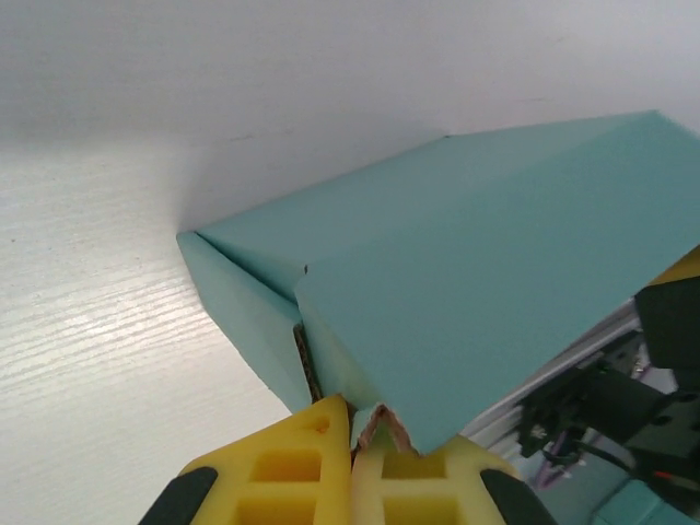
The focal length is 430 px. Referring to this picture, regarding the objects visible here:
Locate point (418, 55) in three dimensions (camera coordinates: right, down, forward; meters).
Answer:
(0.034, -0.097, 0.200)

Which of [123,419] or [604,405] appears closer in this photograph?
[123,419]

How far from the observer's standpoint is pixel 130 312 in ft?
0.537

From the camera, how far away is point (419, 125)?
0.214 m

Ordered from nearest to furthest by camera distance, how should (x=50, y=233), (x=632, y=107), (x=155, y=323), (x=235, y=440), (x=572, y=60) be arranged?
1. (x=50, y=233)
2. (x=155, y=323)
3. (x=235, y=440)
4. (x=572, y=60)
5. (x=632, y=107)

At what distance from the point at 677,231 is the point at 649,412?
0.361m

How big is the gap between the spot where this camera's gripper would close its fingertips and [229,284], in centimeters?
5.8

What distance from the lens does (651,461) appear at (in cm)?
16.1

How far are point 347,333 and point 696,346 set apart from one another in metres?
0.140

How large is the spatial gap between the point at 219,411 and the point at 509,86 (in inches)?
9.11

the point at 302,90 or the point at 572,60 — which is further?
the point at 572,60

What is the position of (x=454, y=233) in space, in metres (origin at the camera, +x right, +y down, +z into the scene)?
(0.024, -0.007, 0.097)

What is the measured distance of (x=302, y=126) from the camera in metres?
0.179

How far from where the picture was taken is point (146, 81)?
0.142 m

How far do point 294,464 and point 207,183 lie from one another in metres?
0.121

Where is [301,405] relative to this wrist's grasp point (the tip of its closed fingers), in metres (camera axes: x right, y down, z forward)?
(-0.014, 0.004, 0.023)

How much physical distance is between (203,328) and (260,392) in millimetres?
49

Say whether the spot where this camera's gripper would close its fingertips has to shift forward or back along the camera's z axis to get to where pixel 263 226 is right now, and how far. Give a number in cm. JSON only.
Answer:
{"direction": "forward", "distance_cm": 4.5}

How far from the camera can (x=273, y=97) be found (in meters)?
0.168

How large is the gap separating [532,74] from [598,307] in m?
0.208

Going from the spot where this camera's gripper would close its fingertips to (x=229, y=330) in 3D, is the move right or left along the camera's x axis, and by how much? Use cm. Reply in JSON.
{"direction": "left", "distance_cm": 4.5}

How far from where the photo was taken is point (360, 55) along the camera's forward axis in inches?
7.22

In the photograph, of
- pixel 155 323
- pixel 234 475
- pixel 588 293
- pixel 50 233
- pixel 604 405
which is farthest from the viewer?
pixel 604 405

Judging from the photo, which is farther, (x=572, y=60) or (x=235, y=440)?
(x=572, y=60)

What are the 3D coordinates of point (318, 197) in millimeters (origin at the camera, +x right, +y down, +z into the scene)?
(-10, -24, 159)

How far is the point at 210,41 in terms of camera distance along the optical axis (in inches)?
5.86

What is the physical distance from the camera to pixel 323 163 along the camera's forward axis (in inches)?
7.48
